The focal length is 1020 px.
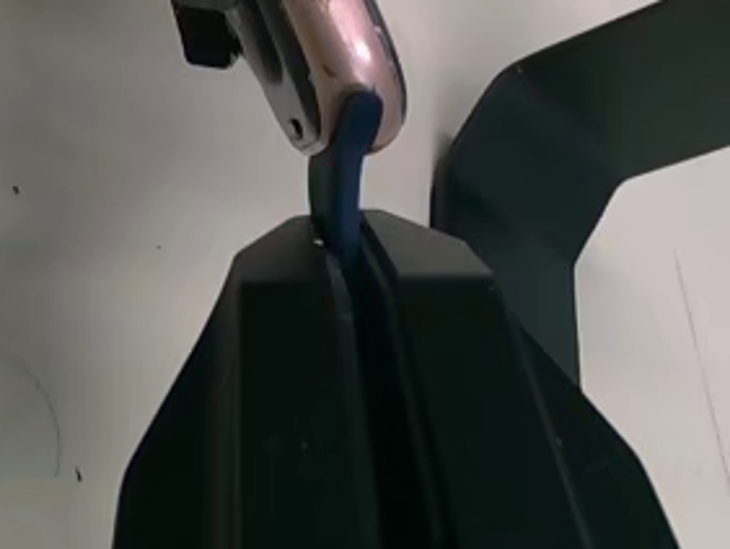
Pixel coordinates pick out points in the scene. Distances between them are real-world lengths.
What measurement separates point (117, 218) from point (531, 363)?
0.104 meters

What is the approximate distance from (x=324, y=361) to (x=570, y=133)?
199 mm

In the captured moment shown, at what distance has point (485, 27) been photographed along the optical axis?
0.291 m

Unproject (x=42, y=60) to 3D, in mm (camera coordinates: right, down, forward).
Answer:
(-53, -35, 159)

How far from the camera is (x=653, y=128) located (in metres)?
0.252

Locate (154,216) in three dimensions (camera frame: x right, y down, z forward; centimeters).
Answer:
(-3.6, -1.0, 16.9)

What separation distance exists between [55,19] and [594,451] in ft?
0.412

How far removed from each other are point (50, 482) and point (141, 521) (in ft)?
0.272

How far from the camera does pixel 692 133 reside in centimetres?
25.0

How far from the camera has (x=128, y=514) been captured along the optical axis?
6.6cm

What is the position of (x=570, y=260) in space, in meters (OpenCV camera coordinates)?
(0.053, -0.005, 0.277)

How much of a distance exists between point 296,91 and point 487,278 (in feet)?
0.090

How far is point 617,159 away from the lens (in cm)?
26.2

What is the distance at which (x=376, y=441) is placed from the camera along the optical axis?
7.4 centimetres

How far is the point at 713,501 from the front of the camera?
314 millimetres

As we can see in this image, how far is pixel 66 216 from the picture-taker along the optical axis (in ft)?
0.509

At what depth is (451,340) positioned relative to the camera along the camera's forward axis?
0.241 feet
